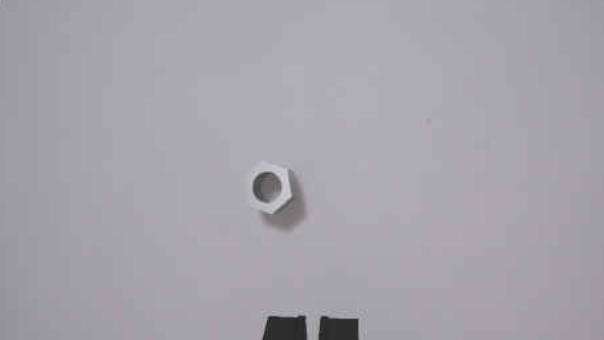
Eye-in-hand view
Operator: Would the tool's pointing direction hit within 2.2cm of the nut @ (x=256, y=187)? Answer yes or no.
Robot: no
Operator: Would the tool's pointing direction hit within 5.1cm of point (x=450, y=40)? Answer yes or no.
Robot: no
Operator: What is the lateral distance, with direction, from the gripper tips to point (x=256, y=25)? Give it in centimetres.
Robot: Around 2.5cm to the left.
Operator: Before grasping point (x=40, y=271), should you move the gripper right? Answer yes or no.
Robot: no
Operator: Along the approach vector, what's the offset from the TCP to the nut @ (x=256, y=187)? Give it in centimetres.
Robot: 3.6cm ahead.
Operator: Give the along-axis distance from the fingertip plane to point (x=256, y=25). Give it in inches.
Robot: Approximately 2.6in.
